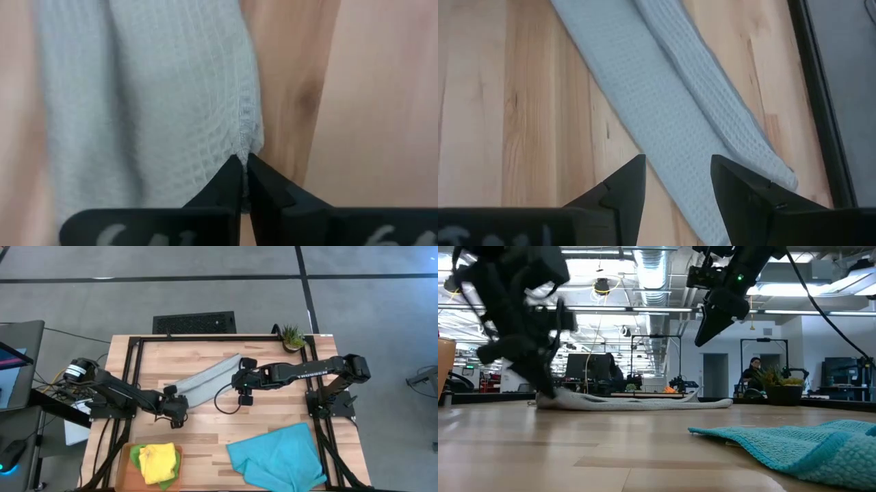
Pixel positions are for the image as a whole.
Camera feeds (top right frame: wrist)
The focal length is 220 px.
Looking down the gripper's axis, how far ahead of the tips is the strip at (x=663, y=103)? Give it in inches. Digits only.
6.0
